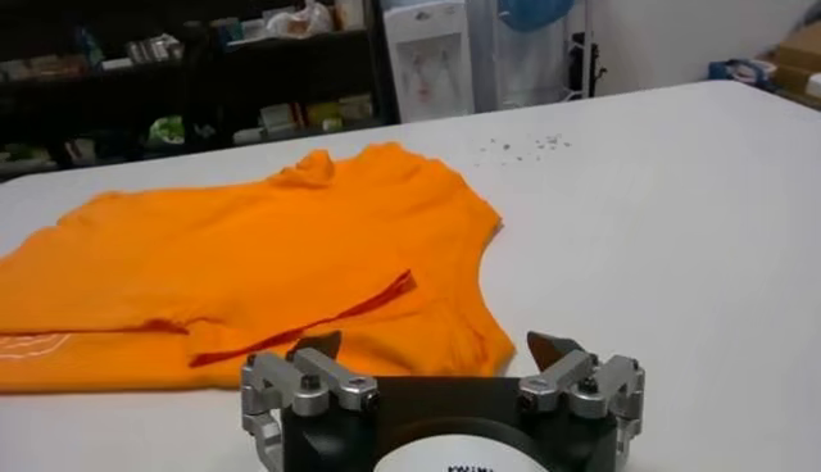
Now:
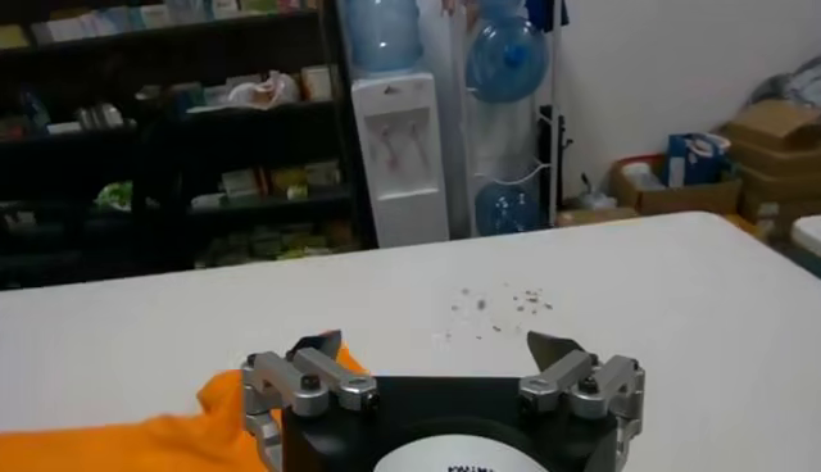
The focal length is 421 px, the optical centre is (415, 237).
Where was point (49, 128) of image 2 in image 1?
[103, 65]
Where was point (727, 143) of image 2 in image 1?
[773, 67]
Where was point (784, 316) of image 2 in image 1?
[777, 138]
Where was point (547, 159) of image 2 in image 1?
[578, 87]
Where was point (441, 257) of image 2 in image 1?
[471, 123]
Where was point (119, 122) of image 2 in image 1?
[165, 55]
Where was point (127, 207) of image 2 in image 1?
[178, 140]
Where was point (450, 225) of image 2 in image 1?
hidden
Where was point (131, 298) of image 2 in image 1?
[203, 164]
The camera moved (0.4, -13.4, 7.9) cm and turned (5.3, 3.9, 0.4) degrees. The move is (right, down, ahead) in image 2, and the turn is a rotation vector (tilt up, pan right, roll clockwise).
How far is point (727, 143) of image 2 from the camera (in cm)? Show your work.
Match in image 1: (773, 67)
Lens distortion: small
With the camera's turn undone = (773, 67) rotated by (-5.3, -3.9, -0.4) degrees = (715, 116)
Shift in y = 116 − 143 = -27 px
Pixels from centre = 116 − 237 = -121 px
Depth = (focal length × move down − pixels from centre × move ahead) ÷ shift = (421 × (-13.4) − (-121) × 7.9) ÷ (-27) = (-5641.4 − (-955.9)) ÷ (-27) = -4685.5 ÷ (-27) = 173.5 cm
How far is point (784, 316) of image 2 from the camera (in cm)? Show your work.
Match in image 1: (777, 138)
Lens distortion: small
With the camera's turn undone = (777, 138) rotated by (-5.3, -3.9, -0.4) degrees = (724, 180)
Shift in y = 180 − 316 = -136 px
Pixels from centre = 180 − 237 = -57 px
Depth = (focal length × move down − pixels from centre × move ahead) ÷ shift = (421 × (-13.4) − (-57) × 7.9) ÷ (-136) = (-5641.4 − (-450.3)) ÷ (-136) = -5191.1 ÷ (-136) = 38.2 cm
